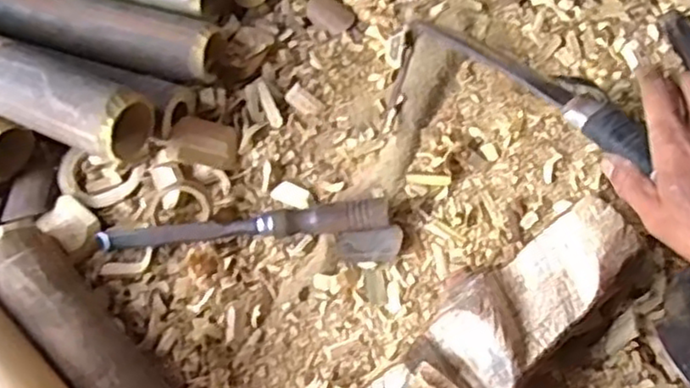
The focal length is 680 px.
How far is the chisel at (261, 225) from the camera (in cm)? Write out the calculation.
Opposite edges: (97, 244), (388, 212)
Physical size ~ 24.6 cm
Size in the image = sqrt((388 - 97)**2 + (244 - 212)**2) = 293 px
Depth = focal length * physical size / size in the image = 680 * 24.6 / 293 = 57.1 cm
